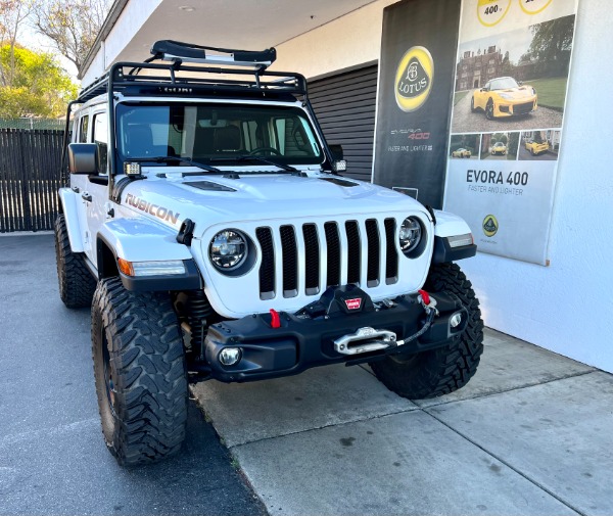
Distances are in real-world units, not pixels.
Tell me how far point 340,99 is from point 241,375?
6143mm

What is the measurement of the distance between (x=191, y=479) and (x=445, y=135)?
4256mm

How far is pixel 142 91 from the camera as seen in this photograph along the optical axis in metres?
3.92

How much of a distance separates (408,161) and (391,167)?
36 centimetres

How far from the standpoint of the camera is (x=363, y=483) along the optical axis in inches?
109

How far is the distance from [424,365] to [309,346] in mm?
1220

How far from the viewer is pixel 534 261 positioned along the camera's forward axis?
475 centimetres

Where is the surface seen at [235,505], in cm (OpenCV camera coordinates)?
(-34, 119, 262)

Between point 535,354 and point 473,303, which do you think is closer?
point 473,303

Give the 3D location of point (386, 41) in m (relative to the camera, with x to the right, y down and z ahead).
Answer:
(0.95, -2.57, 6.46)

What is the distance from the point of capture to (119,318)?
2639 millimetres

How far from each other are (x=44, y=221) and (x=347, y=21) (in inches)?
288

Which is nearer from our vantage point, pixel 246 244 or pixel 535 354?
pixel 246 244

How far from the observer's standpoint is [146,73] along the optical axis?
1384cm

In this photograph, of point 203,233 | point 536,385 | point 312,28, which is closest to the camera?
point 203,233

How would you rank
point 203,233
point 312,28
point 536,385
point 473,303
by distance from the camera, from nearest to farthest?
point 203,233 → point 473,303 → point 536,385 → point 312,28

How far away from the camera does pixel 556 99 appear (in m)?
4.45

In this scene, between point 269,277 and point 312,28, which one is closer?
point 269,277

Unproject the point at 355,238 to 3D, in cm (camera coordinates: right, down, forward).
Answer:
(26, -10, 290)

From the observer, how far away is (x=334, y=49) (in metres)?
7.68

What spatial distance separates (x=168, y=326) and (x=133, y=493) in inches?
33.0

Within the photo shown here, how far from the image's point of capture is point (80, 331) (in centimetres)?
510

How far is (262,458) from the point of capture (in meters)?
2.97
